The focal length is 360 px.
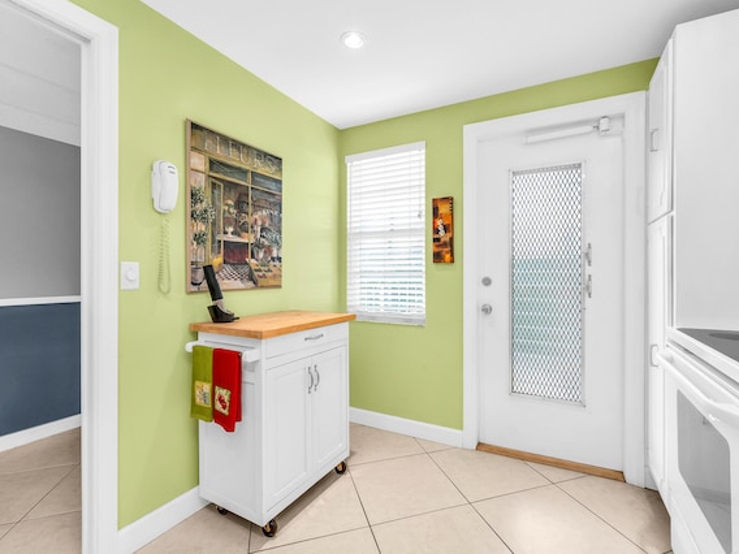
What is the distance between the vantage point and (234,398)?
1658 millimetres

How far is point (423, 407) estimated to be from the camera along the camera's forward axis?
2.70 meters

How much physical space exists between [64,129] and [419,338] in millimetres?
3232

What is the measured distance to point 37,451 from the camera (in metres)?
2.60

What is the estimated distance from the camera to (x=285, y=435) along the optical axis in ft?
5.89

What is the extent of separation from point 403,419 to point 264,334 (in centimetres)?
159

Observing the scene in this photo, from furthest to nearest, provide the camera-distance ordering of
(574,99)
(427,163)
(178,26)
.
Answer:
1. (427,163)
2. (574,99)
3. (178,26)

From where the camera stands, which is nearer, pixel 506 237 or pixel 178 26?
pixel 178 26

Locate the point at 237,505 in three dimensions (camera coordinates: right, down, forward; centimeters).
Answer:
(-63, 109, 175)

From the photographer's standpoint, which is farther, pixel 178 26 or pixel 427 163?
pixel 427 163

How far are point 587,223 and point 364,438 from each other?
7.00 ft

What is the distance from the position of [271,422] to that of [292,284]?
1081 millimetres

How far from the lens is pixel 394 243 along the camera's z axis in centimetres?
285

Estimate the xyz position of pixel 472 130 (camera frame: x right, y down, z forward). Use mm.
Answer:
(721, -1014, 2476)

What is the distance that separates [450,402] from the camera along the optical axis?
2.58 m

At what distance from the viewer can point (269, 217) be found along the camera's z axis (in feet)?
7.78

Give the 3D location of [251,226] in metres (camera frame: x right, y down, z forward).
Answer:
(-0.71, -0.31, 2.24)

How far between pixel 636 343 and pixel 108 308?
2666mm

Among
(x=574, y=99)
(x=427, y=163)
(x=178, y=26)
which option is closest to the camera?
(x=178, y=26)

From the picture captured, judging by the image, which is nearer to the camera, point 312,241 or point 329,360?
point 329,360

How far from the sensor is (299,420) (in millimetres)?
1885

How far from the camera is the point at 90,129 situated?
1.54 meters

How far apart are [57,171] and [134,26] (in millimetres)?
2001
